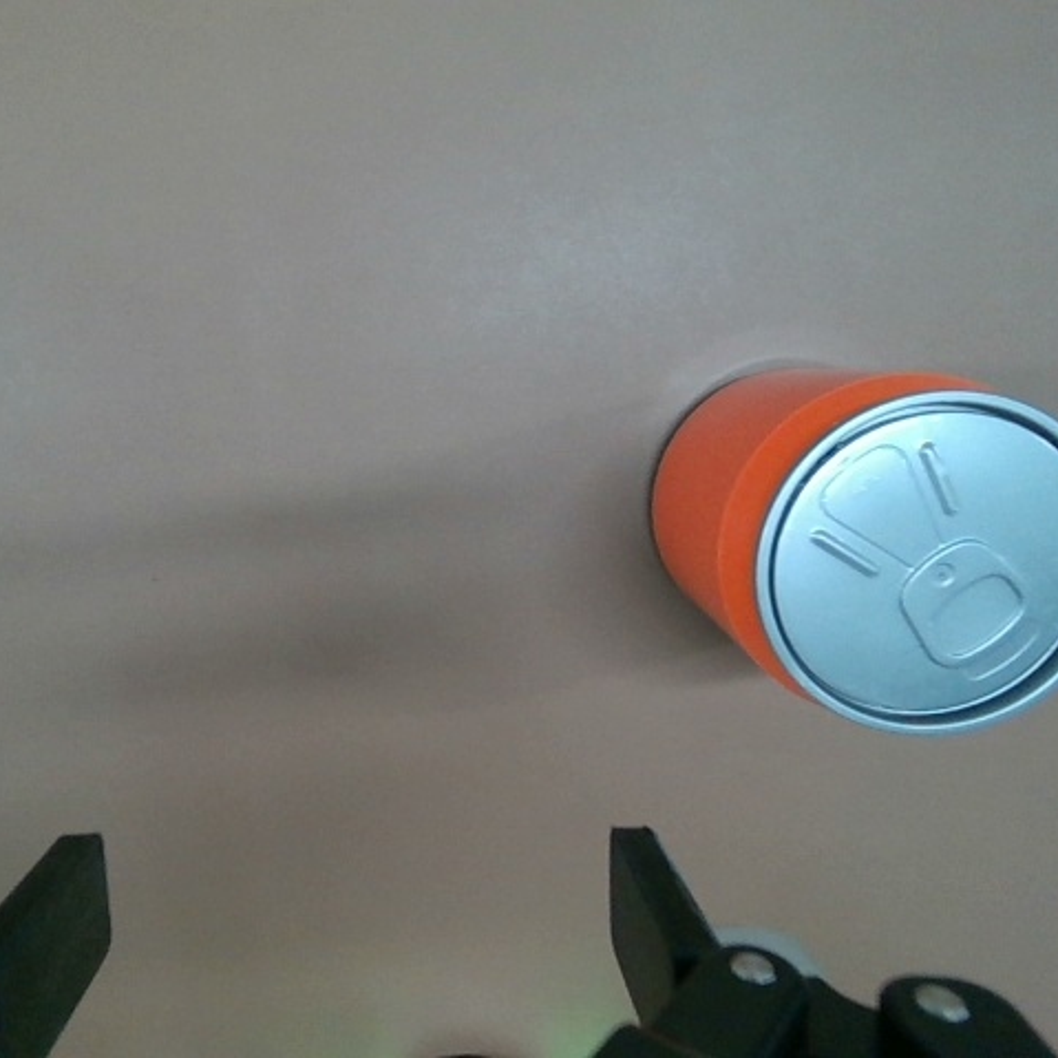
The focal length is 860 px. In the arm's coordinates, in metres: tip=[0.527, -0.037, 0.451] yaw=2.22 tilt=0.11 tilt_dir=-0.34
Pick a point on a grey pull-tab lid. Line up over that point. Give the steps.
Grey pull-tab lid: pixel (933, 577)
Spot straight below the gripper: (455, 501)
Gap right in the picture ≈ 0.232 m
Gap up in the picture ≈ -0.008 m
Picture right, in the arm's axes = (cos(yaw), sin(yaw)) = (cos(2.22), sin(2.22)) = (-0.605, 0.797)
Picture up, in the arm's axes = (-sin(yaw), cos(yaw)) = (-0.797, -0.605)
Move = gap right · picture right + gap up · picture up = 0.232 · (-0.605, 0.797) + (-0.008) · (-0.797, -0.605) = (-0.134, 0.190) m
New position = tip + move = (0.527, -0.037) + (-0.134, 0.190) = (0.393, 0.153) m
Distance to move = √((-0.134)² + 0.190²) = 0.232 m
Lined up before the move (within 0.02 m)? 0.232 ≥ 0.02, so no
